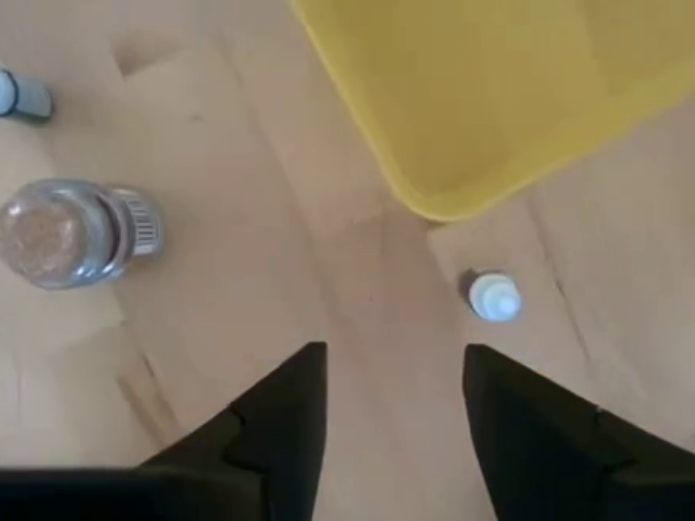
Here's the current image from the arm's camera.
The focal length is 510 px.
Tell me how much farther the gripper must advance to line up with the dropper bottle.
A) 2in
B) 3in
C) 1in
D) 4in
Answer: B) 3in
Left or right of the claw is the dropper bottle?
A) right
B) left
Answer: A) right
